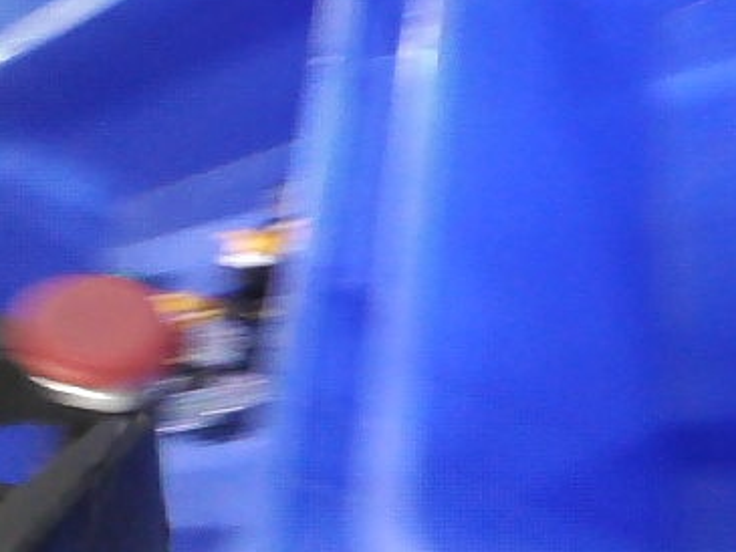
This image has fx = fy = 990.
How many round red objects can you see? Just one.
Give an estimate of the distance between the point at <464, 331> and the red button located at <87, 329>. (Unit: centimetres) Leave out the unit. 12.0
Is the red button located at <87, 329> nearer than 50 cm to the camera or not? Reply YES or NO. YES.
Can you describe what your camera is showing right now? It's a blurry view of bright blue surfaces with pale vertical edges, with a round red object on a dark part at the left and some small orange, white and black things behind it.
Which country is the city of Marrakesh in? Marrakesh is in Morocco.
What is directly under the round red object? A silvery rim.
